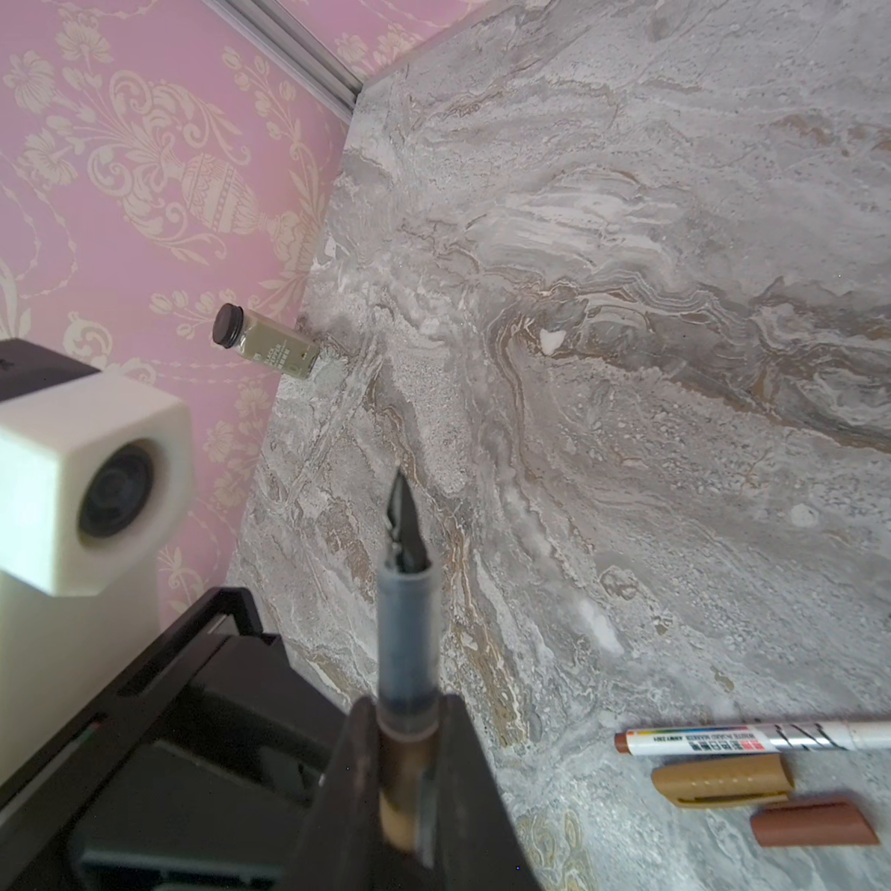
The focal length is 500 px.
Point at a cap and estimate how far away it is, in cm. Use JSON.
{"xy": [735, 779], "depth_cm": 22.1}
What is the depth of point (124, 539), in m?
0.098
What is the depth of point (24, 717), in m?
0.105
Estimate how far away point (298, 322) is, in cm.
63.0
